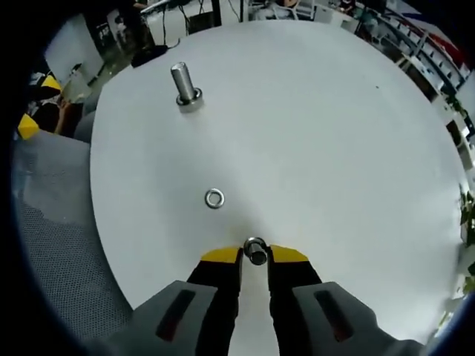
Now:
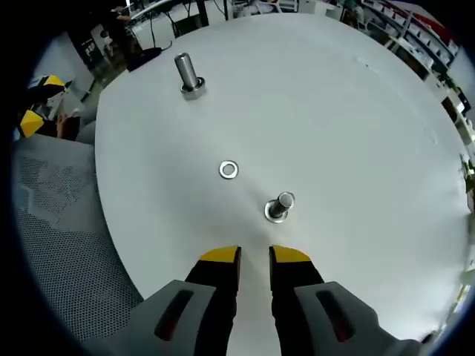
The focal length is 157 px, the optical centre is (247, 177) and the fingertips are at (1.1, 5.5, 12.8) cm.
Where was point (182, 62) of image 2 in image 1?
[179, 73]
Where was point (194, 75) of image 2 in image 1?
[191, 86]
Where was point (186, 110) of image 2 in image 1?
[181, 123]
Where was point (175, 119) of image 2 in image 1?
[169, 132]
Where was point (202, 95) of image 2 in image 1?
[198, 108]
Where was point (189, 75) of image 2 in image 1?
[186, 87]
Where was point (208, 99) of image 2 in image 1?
[205, 112]
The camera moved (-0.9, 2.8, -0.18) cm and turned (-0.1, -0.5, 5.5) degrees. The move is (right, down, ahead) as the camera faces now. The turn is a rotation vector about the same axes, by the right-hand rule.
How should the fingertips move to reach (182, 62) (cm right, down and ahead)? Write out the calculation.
In image 1: (179, 73)
Lens distortion: too large to triangulate
Estimated depth ≈ 13.6 cm
Right of the camera ≈ -7.7 cm
Down from the camera ≈ -13.5 cm
From the fingertips = (right, down, depth) - fingertips = (-7.7, -13.5, 13.6) - (1.1, 5.5, 12.8) = (-8.8, -19.0, 0.8) cm
Between the fingers? no
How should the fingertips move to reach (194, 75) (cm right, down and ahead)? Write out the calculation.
In image 1: (191, 86)
Lens distortion: too large to triangulate
Estimated depth ≈ 16.2 cm
Right of the camera ≈ -6.8 cm
Down from the camera ≈ -13.2 cm
From the fingertips = (right, down, depth) - fingertips = (-6.8, -13.2, 16.2) - (1.1, 5.5, 12.8) = (-7.9, -18.7, 3.4) cm
Between the fingers? no
